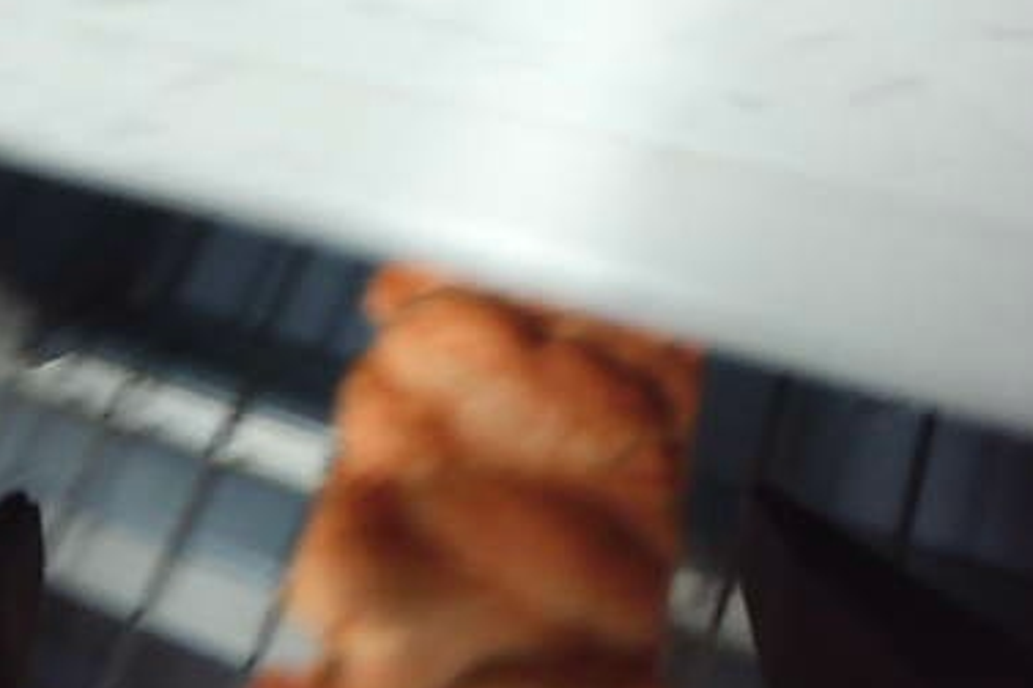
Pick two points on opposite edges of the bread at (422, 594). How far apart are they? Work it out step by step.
Physical span ~ 5.1 cm
Edge pixels: (294, 558), (660, 662)
Span in pixels = sqrt((660 - 294)**2 + (662 - 558)**2) = 380 px
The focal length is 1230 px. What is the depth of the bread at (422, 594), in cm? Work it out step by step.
Distance from the camera = focal length * physical span / span in pixels = 1230 * 5.1 / 380 = 16.5 cm
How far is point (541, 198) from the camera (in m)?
0.09
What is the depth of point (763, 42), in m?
0.09
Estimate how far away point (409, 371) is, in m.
0.18
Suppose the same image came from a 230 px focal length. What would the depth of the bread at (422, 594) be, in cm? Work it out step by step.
Distance from the camera = focal length * physical span / span in pixels = 230 * 5.1 / 380 = 3.1 cm
